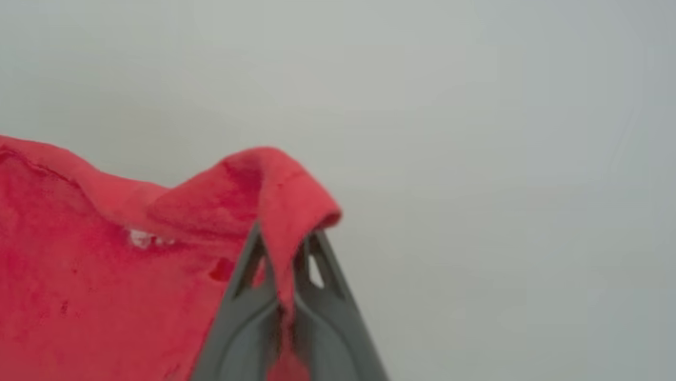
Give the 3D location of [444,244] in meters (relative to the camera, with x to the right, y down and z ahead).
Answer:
(0.096, 0.049, 0.442)

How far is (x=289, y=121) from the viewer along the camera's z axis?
0.433 metres

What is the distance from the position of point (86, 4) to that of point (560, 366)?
584mm

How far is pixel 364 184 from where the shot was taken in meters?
0.439

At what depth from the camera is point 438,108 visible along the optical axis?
0.391 metres

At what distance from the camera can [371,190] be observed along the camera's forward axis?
0.440 metres

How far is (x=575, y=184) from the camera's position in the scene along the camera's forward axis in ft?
1.269

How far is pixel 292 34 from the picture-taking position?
0.399 m

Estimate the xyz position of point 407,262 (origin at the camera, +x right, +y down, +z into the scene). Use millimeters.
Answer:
(66, 70, 462)

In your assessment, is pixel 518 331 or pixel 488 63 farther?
pixel 518 331

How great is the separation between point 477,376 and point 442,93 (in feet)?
0.981

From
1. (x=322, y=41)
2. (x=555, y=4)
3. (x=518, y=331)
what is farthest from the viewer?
(x=518, y=331)

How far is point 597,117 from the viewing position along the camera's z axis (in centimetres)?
36.3

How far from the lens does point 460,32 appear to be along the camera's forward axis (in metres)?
0.364

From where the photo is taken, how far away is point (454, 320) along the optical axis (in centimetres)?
47.5

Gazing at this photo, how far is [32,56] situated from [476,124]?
47.6cm

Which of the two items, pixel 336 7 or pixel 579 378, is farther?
pixel 579 378

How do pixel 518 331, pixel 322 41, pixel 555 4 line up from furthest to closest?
pixel 518 331
pixel 322 41
pixel 555 4

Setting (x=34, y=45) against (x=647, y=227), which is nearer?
(x=647, y=227)

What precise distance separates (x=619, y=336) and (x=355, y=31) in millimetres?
350

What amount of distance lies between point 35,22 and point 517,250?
0.537 metres

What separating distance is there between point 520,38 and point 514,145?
81mm

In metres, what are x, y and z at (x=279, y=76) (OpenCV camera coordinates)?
(-0.053, -0.102, 0.418)
